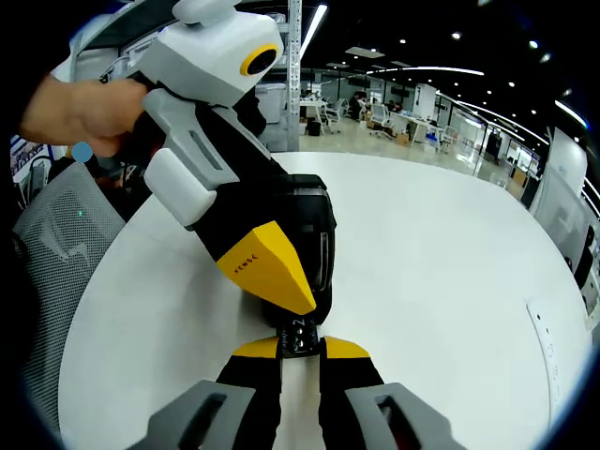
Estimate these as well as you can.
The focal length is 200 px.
**does pixel x=408, y=94 sit closer to the lens than pixel x=155, y=210 does
(Y/N)**
N.

**depth from camera for pixel x=363, y=81
(in inches) No need to be exact. Tell me briefly.**
I'd estimate 163 inches.

**Estimate depth: pixel x=425, y=108. (in inches) No need to be exact. Tell me briefly.**
Depth: 154 inches.

**How far off is pixel x=348, y=226 from pixel x=363, y=81? (in inches) No need to be exact. Tell me briefly.**
Looks like 246 inches.

**Do you think pixel x=348, y=226 or pixel x=324, y=315 is closer to the camera? Tell me briefly.**
That would be pixel x=324, y=315.

